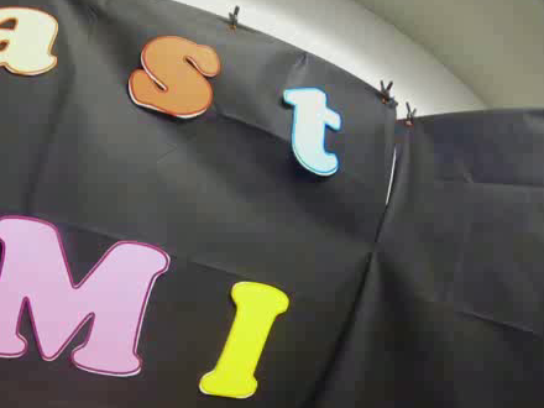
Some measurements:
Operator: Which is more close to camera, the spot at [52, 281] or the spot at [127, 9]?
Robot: The spot at [52, 281]
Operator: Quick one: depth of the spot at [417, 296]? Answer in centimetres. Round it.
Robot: About 97 centimetres
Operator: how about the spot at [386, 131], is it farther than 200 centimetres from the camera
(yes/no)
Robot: No
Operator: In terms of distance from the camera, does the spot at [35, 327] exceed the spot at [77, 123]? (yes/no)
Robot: No
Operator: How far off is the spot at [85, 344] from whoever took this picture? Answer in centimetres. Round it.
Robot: About 64 centimetres
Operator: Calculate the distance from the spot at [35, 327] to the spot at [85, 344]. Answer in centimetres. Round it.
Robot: About 10 centimetres
